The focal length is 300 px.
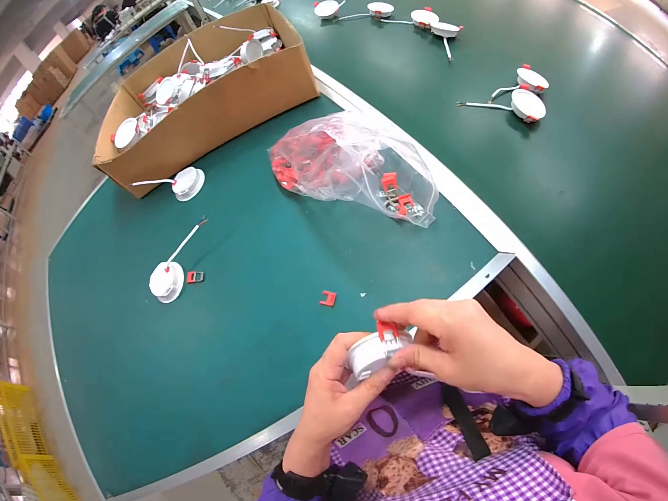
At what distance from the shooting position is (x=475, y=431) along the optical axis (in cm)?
28.3

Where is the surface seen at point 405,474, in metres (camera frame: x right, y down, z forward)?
(0.082, 0.272, 0.275)

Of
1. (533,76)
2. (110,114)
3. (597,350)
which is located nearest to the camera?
(597,350)

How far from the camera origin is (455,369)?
20.2 cm

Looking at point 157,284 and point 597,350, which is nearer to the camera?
point 597,350

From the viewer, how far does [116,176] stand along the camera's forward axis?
45.3 cm

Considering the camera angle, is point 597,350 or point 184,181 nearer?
point 597,350

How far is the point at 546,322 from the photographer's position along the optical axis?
1.207ft

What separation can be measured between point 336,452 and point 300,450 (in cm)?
16.7

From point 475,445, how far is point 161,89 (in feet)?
3.01

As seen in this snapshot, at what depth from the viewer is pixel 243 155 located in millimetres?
521

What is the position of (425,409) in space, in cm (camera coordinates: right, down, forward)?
(12.3, 22.2, 35.4)

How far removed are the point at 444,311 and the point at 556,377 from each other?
139mm

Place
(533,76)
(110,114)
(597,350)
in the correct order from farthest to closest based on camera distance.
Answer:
(110,114)
(533,76)
(597,350)

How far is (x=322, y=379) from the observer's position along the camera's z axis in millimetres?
253

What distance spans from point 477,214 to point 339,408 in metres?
0.31

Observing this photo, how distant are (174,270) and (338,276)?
27.5cm

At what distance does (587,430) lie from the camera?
0.17 metres

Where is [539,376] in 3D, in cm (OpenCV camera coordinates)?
(17.1, 10.8, 18.9)

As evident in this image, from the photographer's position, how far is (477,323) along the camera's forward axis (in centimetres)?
19.7

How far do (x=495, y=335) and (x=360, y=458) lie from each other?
294mm

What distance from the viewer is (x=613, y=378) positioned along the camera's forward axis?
0.836 feet
